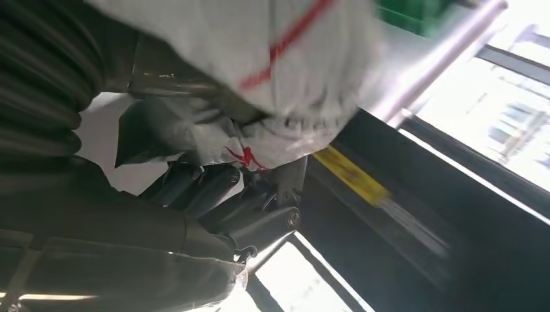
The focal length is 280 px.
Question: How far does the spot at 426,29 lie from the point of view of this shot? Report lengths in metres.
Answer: 0.448 metres.

